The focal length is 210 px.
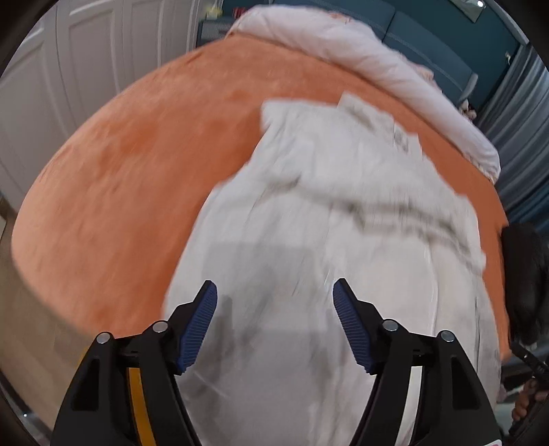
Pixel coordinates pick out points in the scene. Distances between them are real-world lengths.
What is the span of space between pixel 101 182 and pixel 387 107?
82.4cm

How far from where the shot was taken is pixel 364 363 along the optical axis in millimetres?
65

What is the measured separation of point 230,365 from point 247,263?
0.293 ft

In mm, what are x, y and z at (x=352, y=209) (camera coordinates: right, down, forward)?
(89, -25, 234)

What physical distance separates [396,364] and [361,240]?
17.4 cm

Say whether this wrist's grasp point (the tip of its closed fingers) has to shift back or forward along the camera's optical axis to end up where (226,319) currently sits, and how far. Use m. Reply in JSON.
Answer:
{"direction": "forward", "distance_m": 0.026}

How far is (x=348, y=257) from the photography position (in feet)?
0.66

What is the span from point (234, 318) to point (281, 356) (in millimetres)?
50

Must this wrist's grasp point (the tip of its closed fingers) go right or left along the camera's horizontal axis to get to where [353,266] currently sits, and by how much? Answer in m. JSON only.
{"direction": "right", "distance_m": 0.077}

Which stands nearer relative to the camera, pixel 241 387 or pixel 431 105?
pixel 241 387

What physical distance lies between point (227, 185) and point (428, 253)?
10.64 inches

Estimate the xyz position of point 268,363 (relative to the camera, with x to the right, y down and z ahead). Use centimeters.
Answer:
(-0.5, 10.6, 14.7)

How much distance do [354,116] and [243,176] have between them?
333 millimetres

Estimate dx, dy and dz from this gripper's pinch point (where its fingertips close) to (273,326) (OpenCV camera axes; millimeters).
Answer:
(-1, 44, 34)

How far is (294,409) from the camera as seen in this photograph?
12.9 cm

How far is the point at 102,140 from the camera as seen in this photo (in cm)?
22.3

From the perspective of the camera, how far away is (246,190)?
212mm

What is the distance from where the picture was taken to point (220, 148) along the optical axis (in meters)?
0.27

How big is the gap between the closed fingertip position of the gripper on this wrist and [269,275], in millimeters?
53

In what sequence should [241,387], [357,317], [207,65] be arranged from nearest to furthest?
[357,317] < [241,387] < [207,65]

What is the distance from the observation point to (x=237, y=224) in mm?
192

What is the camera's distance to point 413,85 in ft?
2.03

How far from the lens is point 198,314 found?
0.09m

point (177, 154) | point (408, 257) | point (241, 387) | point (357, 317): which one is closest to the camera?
point (357, 317)

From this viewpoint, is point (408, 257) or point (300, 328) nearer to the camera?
point (300, 328)

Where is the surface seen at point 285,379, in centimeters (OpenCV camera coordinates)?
(0.8, 12.1, 14.2)
